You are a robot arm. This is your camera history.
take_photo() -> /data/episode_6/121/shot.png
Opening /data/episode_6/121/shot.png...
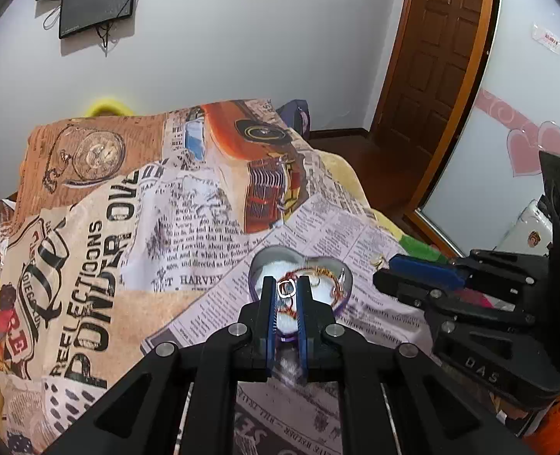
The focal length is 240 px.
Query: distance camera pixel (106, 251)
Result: 0.229 meters
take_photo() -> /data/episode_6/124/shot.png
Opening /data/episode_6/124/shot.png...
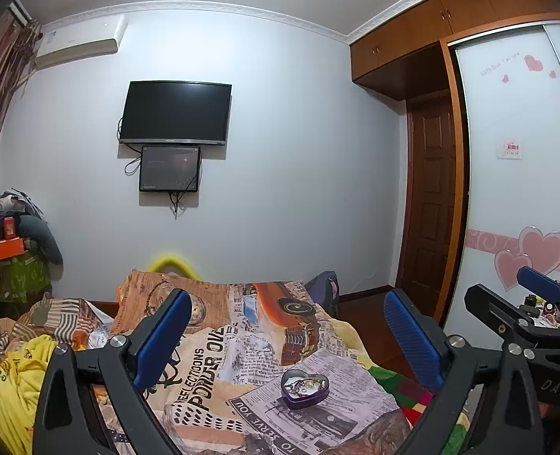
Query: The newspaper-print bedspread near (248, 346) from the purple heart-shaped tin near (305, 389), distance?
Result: 0.197 meters
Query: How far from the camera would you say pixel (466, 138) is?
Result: 0.916 meters
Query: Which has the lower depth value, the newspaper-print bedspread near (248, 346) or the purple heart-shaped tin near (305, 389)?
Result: the purple heart-shaped tin
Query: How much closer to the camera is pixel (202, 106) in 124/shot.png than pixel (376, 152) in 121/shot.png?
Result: 0.517 meters
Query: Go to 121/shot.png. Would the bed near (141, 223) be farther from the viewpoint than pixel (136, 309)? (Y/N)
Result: Y
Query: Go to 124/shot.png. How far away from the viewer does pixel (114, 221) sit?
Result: 1.301 meters
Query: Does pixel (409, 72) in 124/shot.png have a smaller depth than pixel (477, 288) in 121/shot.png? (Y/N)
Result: N
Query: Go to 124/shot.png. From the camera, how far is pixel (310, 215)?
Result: 1.808 meters
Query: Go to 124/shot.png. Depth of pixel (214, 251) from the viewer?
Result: 1.582 meters
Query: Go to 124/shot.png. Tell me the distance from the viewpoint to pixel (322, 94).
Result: 1.688 meters
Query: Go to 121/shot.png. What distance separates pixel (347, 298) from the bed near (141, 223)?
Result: 0.241 meters
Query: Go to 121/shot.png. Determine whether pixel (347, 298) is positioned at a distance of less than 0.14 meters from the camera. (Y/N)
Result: N
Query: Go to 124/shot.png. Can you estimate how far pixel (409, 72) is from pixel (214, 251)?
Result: 2.019 meters
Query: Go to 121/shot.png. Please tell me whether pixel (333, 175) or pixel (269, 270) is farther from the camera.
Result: pixel (333, 175)
